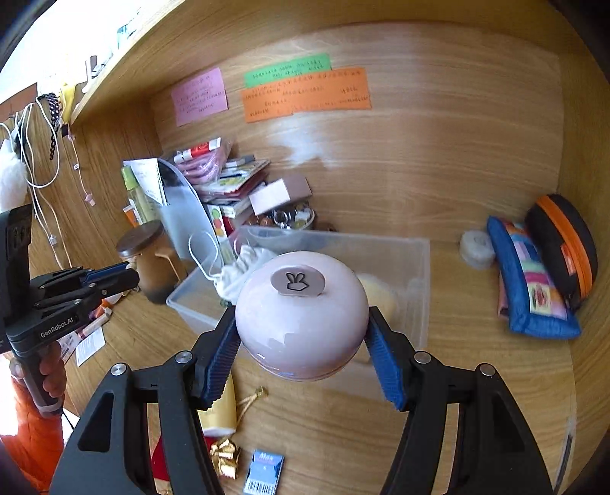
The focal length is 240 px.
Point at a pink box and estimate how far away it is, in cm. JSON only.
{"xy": [293, 188], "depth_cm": 34.2}
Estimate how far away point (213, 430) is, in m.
0.151
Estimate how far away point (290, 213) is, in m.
0.365
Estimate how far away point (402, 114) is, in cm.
26.0
